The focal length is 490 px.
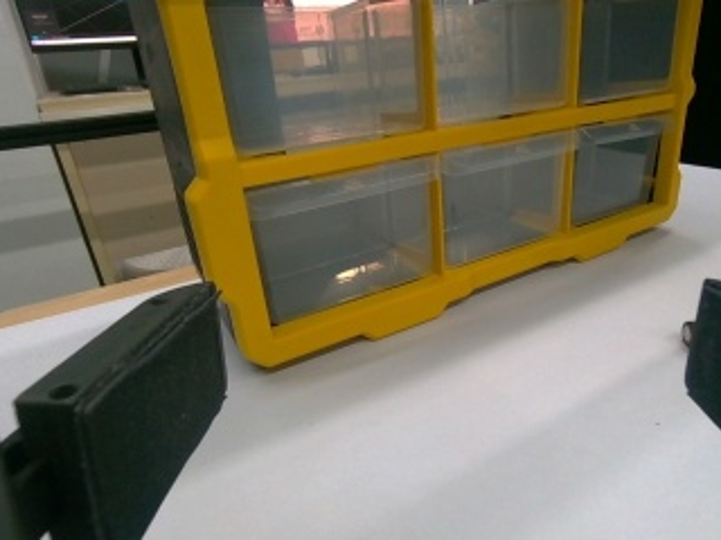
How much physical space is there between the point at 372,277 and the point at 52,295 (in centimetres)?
126.6

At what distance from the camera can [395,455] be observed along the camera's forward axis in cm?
22.0

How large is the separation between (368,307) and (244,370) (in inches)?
3.23

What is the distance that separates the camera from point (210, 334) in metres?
0.087

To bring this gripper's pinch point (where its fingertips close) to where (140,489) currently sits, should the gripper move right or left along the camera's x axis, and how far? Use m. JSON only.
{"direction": "left", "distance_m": 0.049}

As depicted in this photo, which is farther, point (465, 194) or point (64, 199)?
point (64, 199)

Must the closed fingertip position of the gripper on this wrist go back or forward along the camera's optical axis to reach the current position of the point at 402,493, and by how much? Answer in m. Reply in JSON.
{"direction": "forward", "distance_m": 0.089}

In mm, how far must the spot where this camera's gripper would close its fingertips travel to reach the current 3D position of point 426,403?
152

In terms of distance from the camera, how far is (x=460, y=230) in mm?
333

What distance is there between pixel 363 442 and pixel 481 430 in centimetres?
5.6

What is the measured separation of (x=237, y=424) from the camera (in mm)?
252

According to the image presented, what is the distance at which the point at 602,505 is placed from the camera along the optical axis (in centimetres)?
18.1

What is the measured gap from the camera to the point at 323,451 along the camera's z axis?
0.229 m

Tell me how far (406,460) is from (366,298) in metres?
0.114

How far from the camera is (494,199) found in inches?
13.40

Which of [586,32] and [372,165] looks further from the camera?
[586,32]

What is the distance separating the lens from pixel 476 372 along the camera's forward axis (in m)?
0.268

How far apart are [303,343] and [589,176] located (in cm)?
26.1

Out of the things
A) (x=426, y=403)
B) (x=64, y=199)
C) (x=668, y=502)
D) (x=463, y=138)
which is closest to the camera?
(x=668, y=502)

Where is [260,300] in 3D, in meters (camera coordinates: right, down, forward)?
(-0.052, 0.016, 0.264)

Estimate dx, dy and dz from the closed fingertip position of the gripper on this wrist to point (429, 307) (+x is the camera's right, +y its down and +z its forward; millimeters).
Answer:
(27, 17, 208)

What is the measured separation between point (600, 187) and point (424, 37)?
8.24 inches

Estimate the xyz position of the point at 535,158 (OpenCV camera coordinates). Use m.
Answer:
(0.119, -0.076, 0.323)

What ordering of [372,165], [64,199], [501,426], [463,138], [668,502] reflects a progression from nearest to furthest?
[668,502] < [501,426] < [372,165] < [463,138] < [64,199]

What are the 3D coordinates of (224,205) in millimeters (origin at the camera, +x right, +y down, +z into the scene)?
(-65, -31, 240)

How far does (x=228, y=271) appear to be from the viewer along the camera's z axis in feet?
0.825

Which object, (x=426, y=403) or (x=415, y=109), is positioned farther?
(x=415, y=109)
